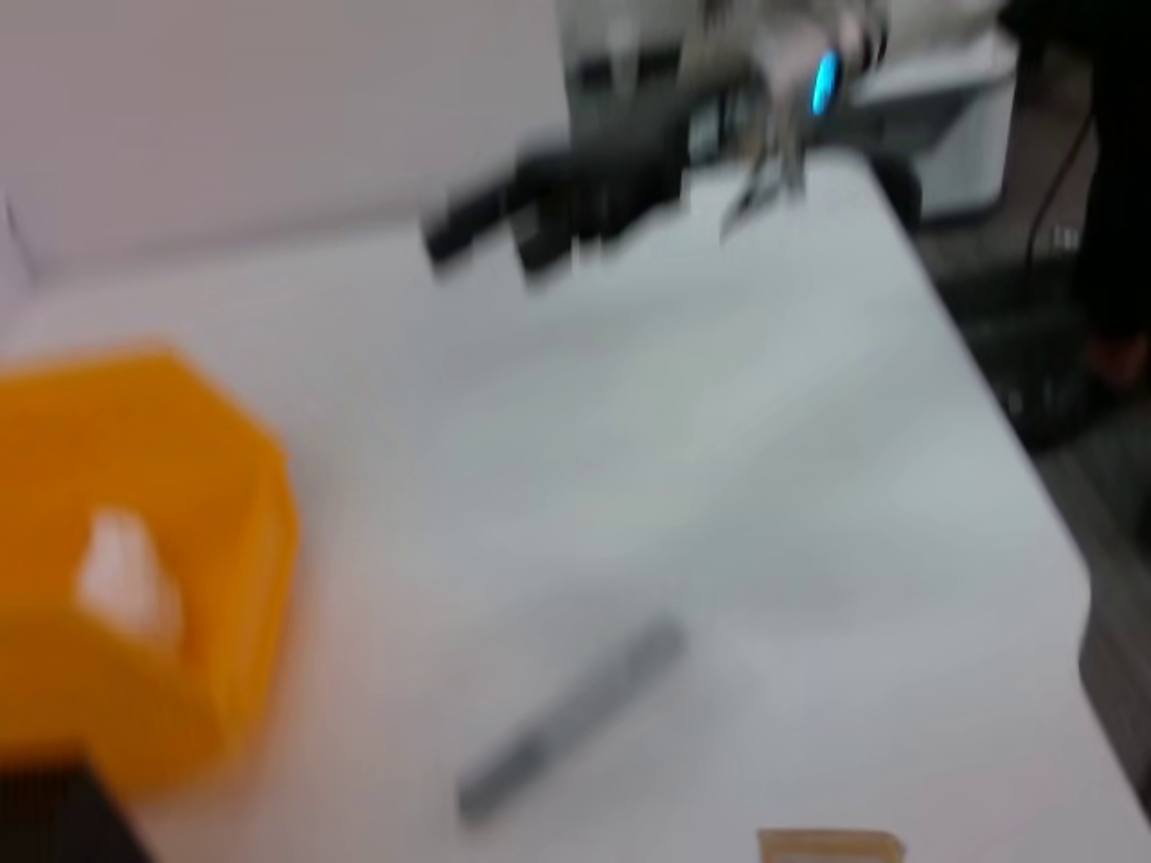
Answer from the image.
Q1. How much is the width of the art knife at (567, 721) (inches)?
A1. 0.8 inches.

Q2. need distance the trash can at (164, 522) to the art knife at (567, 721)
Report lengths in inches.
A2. 8.4 inches.

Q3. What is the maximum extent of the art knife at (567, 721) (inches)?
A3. 4.6 inches.

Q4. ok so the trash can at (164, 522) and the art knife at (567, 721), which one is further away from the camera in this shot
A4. The trash can.

